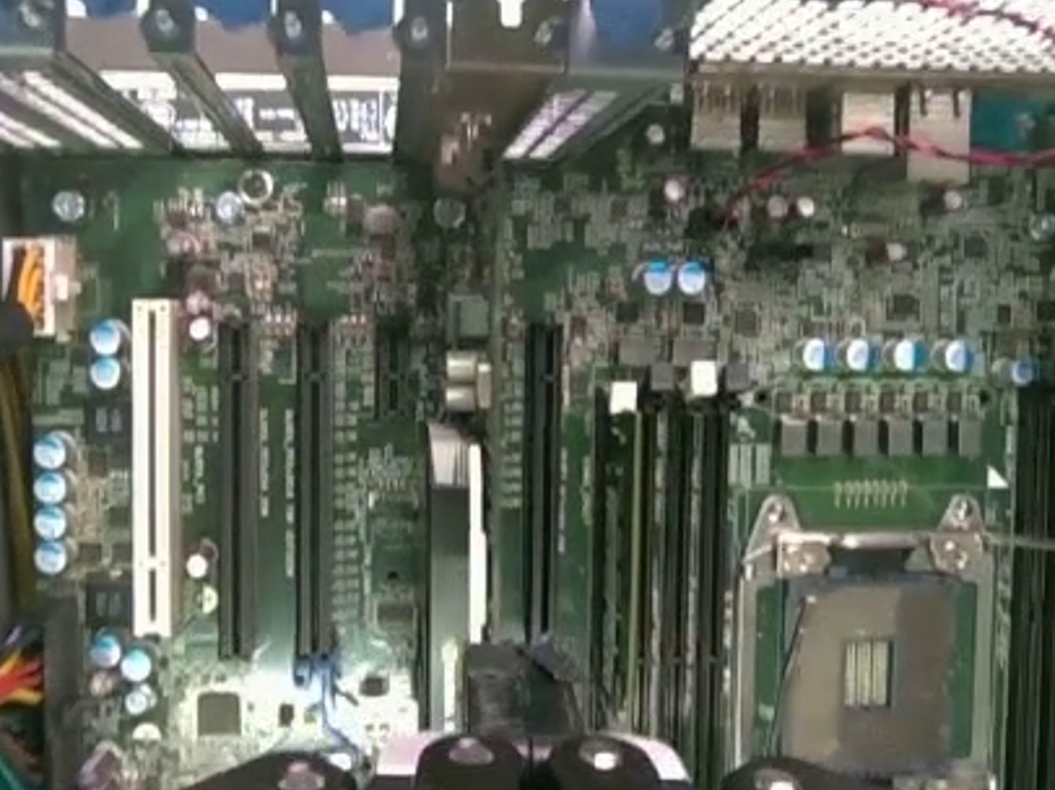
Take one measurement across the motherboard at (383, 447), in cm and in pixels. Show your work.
Real size: about 27.3 cm
Edges: (34, 443), (1017, 457)
Size in the image = sqrt((1017 - 34)^2 + (457 - 443)^2) = 983 px
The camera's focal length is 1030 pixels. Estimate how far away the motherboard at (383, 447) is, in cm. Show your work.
Depth = focal length * real size / size in the image = 1030 * 27.3 / 983 = 28.6 cm
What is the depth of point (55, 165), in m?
0.27
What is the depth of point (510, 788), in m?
0.10
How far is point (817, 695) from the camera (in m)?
0.29
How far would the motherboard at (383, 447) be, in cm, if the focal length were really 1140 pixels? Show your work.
Depth = focal length * real size / size in the image = 1140 * 27.3 / 983 = 31.7 cm
